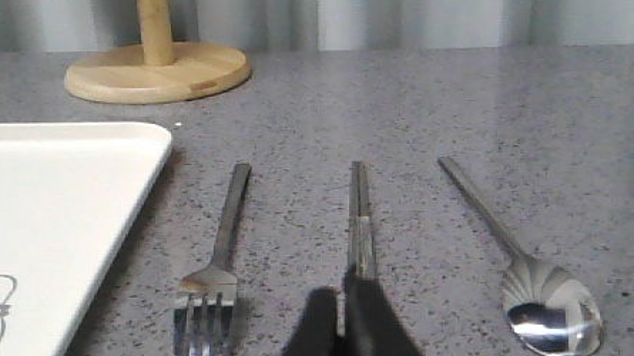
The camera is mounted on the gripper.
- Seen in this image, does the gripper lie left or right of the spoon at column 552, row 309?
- left
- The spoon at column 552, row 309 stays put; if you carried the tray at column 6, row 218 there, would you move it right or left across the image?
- right
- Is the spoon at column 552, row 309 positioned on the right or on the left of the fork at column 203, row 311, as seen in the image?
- right
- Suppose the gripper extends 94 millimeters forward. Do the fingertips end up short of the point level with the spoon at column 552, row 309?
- yes
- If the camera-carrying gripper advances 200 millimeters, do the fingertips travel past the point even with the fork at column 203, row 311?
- yes
